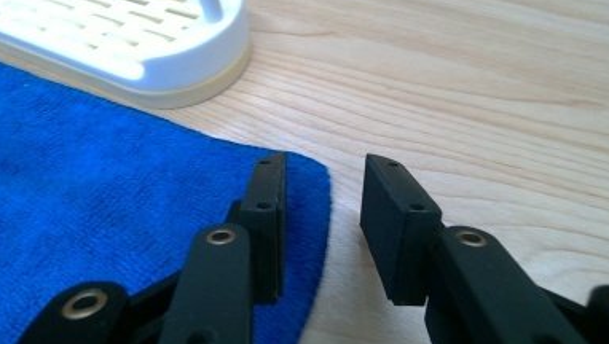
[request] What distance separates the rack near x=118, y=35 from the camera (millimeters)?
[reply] I'd say 147mm.
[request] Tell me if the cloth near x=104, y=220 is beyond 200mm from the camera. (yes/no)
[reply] No.
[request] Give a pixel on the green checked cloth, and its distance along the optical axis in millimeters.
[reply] I can't answer that: there isn't a green checked cloth in the photo.
